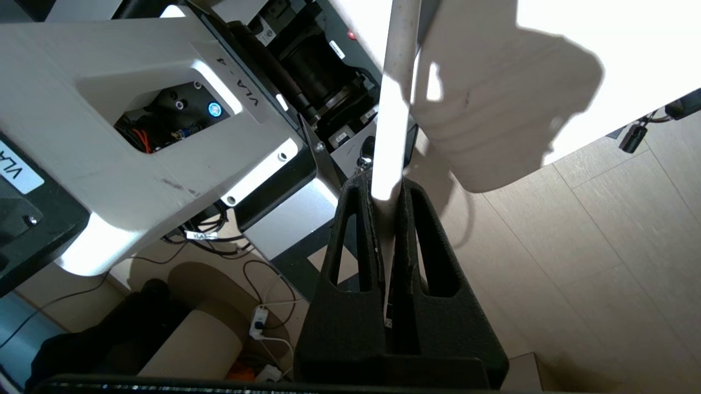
Camera distance of the point at x=287, y=293 (centimeters)? Answer in JSON.
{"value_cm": 151.0}

Work out how far the point at x=421, y=66 is from the camera's viewpoint. I need it in centimeters. Answer in JSON.
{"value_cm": 23.8}

is the point at x=96, y=57 closer than 10 cm to the camera
Answer in JSON.
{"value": false}

Range to the point at x=282, y=320 (centimeters)? Answer in JSON.
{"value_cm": 159.9}

If I'm looking through this camera, how far away is the point at x=190, y=343 (centimeters)? Answer in JSON.
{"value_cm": 140.3}

